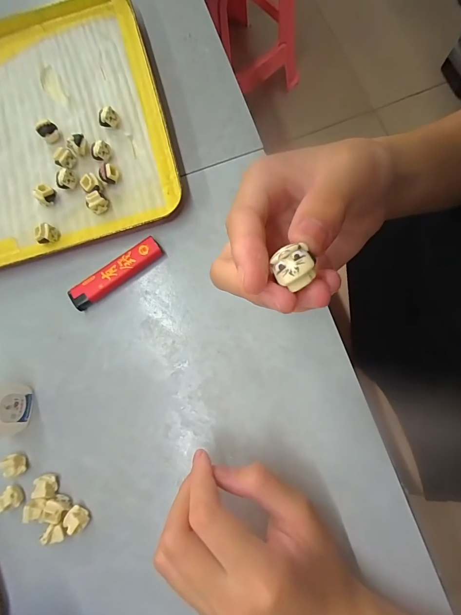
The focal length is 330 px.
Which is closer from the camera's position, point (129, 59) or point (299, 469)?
point (299, 469)

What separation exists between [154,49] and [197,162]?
125 millimetres

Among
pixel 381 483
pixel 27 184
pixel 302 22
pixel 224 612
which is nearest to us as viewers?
pixel 224 612

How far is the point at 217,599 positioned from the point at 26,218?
11.63 inches

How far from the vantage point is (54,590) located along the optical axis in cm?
22.3

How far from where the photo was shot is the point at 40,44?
31.1cm

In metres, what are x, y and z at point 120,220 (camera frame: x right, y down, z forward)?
(-0.091, -0.072, 0.274)

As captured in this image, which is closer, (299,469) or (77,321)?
(299,469)

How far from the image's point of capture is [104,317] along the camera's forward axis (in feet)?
0.86

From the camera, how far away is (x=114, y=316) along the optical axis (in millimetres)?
261

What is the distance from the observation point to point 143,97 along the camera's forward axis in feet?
0.95

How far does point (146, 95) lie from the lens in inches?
11.41

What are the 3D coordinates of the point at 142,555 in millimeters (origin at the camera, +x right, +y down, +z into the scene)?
(-60, 168, 225)

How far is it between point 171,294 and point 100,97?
0.19 m

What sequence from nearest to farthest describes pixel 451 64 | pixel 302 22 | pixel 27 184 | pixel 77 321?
pixel 77 321 → pixel 27 184 → pixel 451 64 → pixel 302 22

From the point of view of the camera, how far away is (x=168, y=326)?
0.843 ft

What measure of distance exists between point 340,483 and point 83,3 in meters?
0.46

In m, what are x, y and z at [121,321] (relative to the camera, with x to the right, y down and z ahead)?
(-0.086, 0.011, 0.260)

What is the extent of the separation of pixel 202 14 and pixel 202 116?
4.25 inches

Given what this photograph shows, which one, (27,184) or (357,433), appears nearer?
(357,433)

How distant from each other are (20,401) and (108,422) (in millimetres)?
64

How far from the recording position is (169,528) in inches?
6.53

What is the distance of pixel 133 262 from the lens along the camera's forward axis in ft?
0.84
